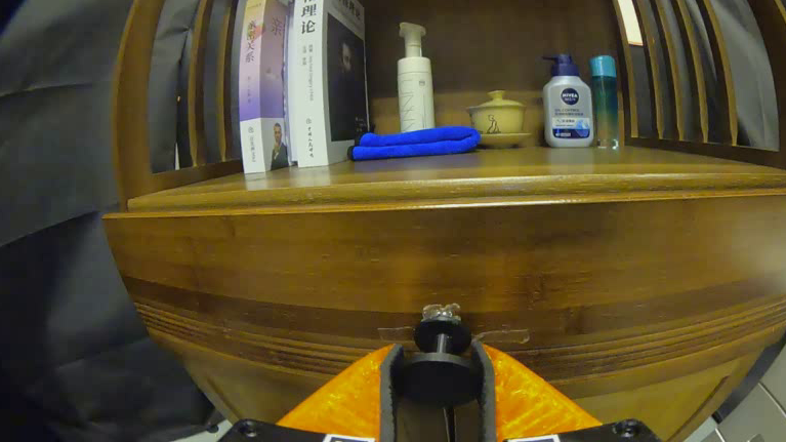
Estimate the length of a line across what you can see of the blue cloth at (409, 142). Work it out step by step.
Real size ≈ 13.6 cm
Opposite edges: (350, 148), (479, 137)
Apparent size = √((479 − 350)² + (148 − 137)²) = 129 px
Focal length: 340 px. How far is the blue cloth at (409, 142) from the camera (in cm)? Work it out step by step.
Distance from the camera = focal length × real size ÷ apparent size = 340 × 13.6 ÷ 129 = 35.8 cm
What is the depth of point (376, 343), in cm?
17.4
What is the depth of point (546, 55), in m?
0.440
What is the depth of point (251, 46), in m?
0.273
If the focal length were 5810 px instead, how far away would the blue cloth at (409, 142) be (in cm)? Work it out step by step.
Distance from the camera = focal length × real size ÷ apparent size = 5810 × 13.6 ÷ 129 = 612.5 cm
